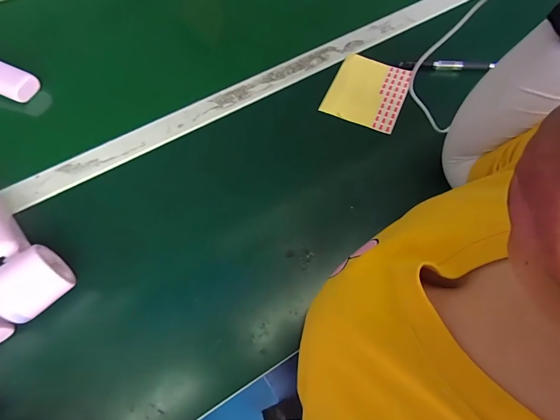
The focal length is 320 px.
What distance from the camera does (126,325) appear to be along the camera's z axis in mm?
769

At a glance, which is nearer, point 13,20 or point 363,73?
point 363,73

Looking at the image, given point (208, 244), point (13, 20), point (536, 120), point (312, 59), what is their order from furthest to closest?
point (208, 244), point (13, 20), point (312, 59), point (536, 120)

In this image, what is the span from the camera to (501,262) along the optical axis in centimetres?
21.1

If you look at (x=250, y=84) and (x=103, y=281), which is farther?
(x=103, y=281)

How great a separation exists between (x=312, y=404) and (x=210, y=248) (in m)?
0.645

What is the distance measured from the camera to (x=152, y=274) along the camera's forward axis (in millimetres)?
798

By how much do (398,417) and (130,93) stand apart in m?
0.737

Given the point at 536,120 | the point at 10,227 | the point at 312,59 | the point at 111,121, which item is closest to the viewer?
the point at 536,120

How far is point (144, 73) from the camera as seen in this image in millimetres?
661

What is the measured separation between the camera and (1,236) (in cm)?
32.0

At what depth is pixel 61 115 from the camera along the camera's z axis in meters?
0.679

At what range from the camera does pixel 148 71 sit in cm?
65.8

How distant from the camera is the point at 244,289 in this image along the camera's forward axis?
90.0 cm

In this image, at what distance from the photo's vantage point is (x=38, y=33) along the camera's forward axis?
0.585 m

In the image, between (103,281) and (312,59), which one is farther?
(103,281)

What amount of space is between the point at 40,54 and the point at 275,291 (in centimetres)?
74.8

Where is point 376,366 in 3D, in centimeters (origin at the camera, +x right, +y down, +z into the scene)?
(5.7, 9.3, 19.2)

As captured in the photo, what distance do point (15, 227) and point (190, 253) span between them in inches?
19.47

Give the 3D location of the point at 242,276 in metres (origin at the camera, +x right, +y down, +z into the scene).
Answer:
(-0.103, 0.182, 0.894)

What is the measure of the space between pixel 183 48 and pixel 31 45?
0.273 meters

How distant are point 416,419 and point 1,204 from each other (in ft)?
1.492

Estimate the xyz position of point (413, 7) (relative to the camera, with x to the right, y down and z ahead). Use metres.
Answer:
(0.210, -0.320, 0.511)
